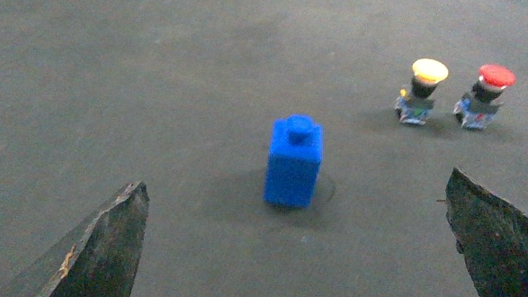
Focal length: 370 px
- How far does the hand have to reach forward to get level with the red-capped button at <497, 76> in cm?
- Roughly 31.3 cm.
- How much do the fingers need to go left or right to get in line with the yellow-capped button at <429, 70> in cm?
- Right: 18.9 cm.
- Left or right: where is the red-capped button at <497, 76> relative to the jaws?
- Right.
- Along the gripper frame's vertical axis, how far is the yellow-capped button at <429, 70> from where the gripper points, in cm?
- Down: 10.5 cm.
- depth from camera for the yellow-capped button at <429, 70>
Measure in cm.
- Roughly 42.6 cm.
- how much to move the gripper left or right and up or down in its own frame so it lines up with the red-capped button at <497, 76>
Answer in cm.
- Right: 27.0 cm / down: 11.0 cm.
